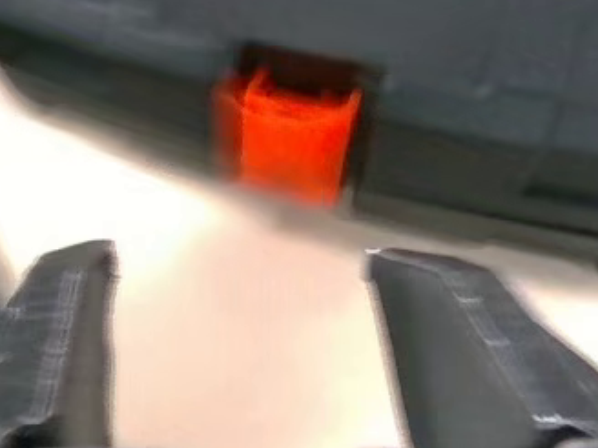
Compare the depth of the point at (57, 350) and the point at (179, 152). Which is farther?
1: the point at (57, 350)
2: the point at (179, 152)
2
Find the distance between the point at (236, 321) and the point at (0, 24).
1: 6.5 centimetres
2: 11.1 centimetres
2
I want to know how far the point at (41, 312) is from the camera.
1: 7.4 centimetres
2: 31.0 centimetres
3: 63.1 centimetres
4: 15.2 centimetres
1
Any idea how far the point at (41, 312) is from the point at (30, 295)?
0.5 centimetres
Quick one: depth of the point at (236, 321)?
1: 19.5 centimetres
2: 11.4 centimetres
1
